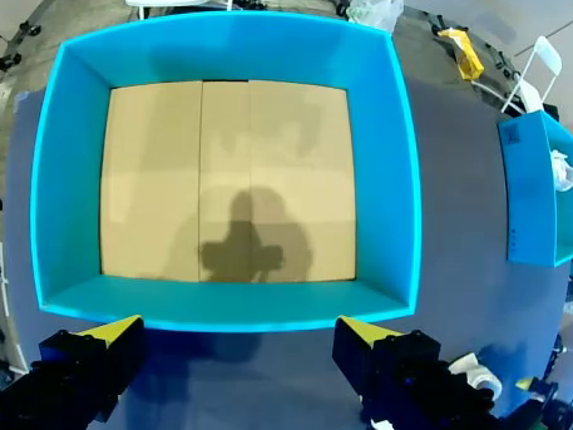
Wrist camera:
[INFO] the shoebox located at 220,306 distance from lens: 23.7 cm
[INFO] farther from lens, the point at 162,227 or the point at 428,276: the point at 428,276
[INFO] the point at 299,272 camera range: 34.6 cm
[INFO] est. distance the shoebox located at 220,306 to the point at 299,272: 13.5 cm
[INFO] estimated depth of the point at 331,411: 35.9 cm
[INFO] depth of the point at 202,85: 32.9 cm
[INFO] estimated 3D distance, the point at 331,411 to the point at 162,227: 40.6 cm
